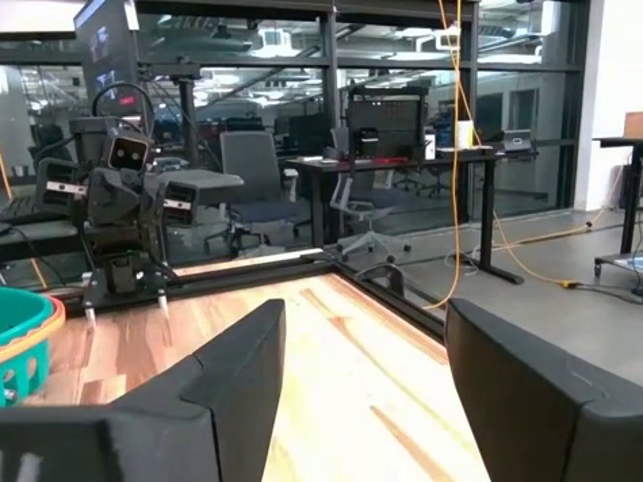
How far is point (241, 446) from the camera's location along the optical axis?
7.0 centimetres

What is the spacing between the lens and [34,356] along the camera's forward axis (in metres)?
0.45

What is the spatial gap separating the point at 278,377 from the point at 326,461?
12.02 inches

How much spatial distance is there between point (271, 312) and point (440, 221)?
4.05 meters

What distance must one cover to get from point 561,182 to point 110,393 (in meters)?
5.11

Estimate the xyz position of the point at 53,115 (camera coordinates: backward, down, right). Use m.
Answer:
(-3.127, -0.895, -1.913)

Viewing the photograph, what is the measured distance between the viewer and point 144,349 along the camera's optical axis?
56.5cm

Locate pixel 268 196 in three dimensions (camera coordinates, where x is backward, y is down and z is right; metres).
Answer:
(-3.300, -0.331, -0.393)

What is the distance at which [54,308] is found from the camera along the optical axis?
47.3cm

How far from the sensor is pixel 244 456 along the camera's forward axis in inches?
2.82

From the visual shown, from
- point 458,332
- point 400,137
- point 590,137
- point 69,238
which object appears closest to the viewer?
point 458,332

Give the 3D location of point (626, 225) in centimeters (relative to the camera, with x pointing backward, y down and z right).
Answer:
(-299.2, -10.9, 212.4)

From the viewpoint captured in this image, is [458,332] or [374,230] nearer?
[458,332]

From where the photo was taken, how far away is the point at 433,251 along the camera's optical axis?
3.73 meters

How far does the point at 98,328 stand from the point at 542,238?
3.92m

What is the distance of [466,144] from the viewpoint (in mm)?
2808

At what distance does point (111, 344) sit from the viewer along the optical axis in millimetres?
582

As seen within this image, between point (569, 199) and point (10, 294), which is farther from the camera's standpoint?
point (569, 199)

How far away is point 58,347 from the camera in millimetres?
580

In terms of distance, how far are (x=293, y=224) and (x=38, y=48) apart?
2167 mm

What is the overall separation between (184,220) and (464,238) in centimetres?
338.0

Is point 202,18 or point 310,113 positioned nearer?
point 202,18

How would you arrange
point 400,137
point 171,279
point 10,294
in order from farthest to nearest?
point 400,137, point 171,279, point 10,294
